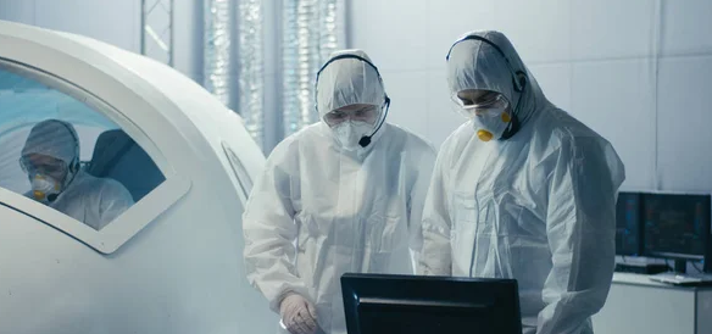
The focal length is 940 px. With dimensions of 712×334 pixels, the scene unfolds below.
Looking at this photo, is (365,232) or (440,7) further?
(440,7)

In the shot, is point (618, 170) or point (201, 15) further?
point (201, 15)

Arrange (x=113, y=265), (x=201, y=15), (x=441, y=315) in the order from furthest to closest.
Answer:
(x=201, y=15) → (x=113, y=265) → (x=441, y=315)

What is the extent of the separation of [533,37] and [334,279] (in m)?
2.92

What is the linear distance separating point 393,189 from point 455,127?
2856 mm

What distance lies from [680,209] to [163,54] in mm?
3603

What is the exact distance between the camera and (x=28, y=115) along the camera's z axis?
2.99 meters

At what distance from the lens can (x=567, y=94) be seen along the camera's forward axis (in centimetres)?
522

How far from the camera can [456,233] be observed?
8.73 feet

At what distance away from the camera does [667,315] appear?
4483 millimetres

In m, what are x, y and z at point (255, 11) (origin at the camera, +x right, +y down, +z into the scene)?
(-0.67, -1.04, 6.27)

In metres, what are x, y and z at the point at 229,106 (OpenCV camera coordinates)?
(-0.87, -0.41, 6.46)

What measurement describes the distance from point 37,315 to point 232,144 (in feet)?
4.40

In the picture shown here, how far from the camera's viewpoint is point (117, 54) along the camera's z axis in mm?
3466

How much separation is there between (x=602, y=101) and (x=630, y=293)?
108cm

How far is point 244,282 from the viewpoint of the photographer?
3.34 meters

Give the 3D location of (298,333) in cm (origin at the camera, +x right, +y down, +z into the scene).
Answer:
(-17, 49, 279)

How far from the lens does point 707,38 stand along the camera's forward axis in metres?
4.72

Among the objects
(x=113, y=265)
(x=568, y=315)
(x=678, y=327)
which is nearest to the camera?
(x=568, y=315)

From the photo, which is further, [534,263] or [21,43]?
[21,43]

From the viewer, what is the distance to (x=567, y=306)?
89.2 inches

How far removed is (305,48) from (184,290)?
10.3 feet

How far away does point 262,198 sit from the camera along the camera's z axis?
2.98 meters
